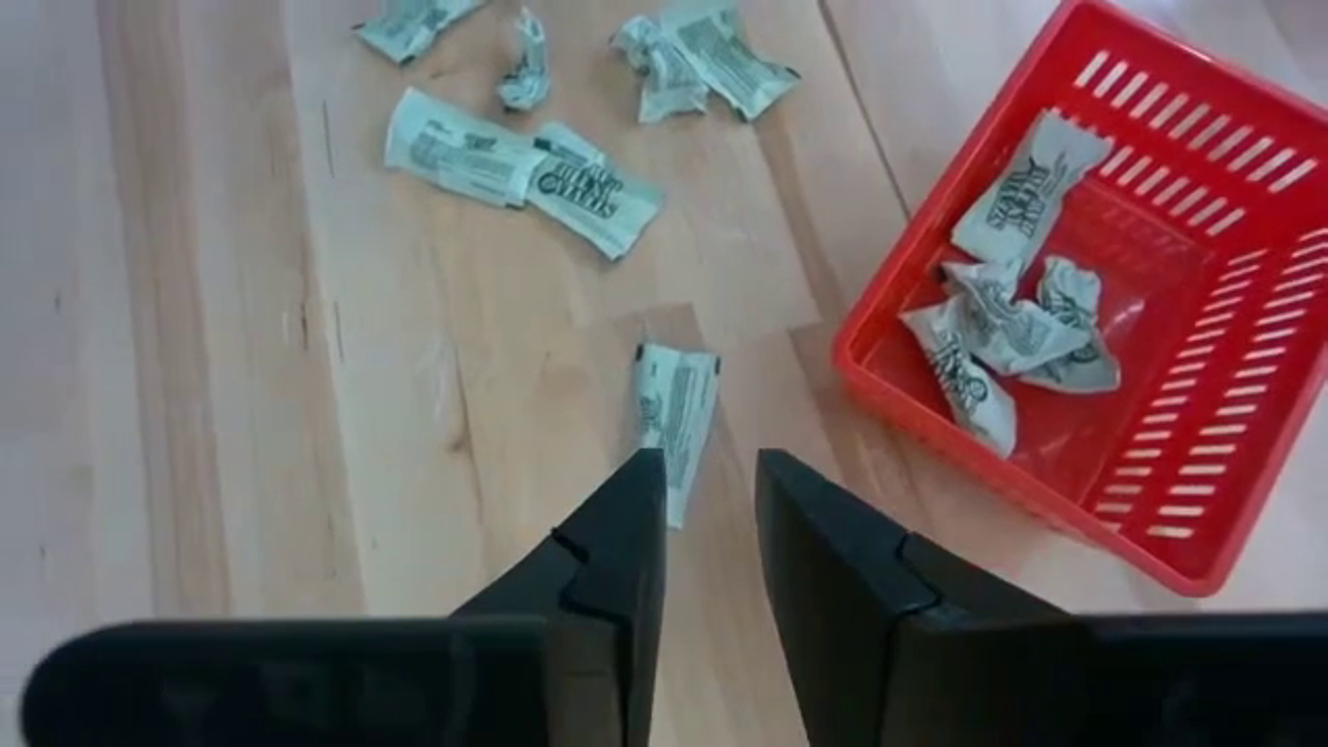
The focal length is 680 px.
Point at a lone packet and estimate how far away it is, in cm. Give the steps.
Position in the image: (675, 405)
Opposite edges: (637, 432), (707, 440)
Size in pixels = sqrt((707 - 637)^2 + (440 - 432)^2) = 70 px
Real size ≈ 2.4 cm
Distance = focal length * real size / size in pixels = 680 * 2.4 / 70 = 23.3 cm
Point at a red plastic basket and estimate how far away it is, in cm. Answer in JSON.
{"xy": [1163, 449], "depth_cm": 21.2}
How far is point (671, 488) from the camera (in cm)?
22.8
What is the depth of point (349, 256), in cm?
25.5
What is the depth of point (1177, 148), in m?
0.228
